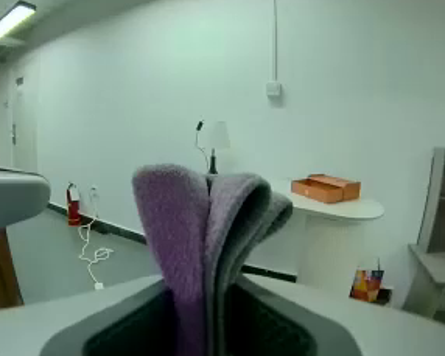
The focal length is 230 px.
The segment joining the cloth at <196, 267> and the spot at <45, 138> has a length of 3.33 metres.
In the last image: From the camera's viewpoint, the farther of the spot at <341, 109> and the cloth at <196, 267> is the spot at <341, 109>.
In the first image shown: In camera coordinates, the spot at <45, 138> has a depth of 2.50 metres.
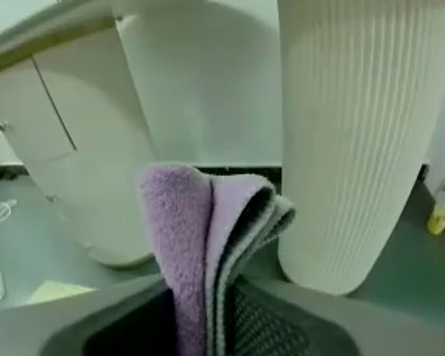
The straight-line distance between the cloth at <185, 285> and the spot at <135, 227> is 0.66 metres.
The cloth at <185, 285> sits 0.09 metres from the camera.
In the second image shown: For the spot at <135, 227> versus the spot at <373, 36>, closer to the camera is the spot at <373, 36>.
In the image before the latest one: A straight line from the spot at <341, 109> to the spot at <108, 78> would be 1.97 metres long.
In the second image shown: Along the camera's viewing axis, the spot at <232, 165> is 1.01 metres out.
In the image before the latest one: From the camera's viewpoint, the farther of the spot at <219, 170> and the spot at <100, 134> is the spot at <100, 134>.
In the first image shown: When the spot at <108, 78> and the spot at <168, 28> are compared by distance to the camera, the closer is the spot at <168, 28>.
